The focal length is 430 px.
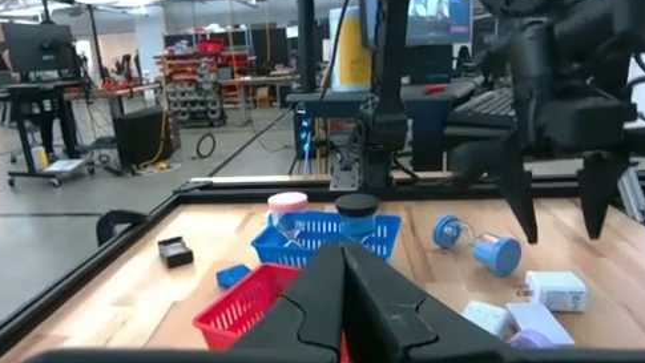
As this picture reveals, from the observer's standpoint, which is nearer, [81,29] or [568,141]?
[568,141]

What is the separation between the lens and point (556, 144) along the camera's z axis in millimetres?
396

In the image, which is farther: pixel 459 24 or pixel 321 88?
pixel 459 24

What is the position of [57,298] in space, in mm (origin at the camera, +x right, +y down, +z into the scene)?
(-296, 131, 463)

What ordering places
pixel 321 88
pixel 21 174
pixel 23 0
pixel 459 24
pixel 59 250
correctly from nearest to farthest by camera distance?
pixel 321 88, pixel 459 24, pixel 59 250, pixel 21 174, pixel 23 0

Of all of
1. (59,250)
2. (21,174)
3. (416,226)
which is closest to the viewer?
(416,226)

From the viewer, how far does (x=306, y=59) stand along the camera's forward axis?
1.183m

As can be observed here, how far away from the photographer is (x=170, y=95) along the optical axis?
5.153 m

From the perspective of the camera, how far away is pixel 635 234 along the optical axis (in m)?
0.582

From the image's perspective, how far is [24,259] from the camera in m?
2.459

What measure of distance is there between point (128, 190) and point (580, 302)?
378.9 centimetres

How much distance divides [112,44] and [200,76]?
1.086 m

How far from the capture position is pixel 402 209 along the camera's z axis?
2.340 feet

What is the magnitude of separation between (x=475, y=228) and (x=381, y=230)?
0.660 ft

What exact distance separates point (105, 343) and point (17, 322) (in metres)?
0.098

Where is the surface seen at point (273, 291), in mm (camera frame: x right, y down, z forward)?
(-48, 106, 413)

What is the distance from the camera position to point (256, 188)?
82.1 cm

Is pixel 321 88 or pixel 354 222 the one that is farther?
pixel 321 88

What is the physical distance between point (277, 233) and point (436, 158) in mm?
677

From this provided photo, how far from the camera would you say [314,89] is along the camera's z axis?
120.3cm

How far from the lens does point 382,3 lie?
63.6cm

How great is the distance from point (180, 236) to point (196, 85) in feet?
16.032

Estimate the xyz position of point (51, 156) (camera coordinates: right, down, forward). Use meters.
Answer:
(-2.740, -0.255, 4.186)
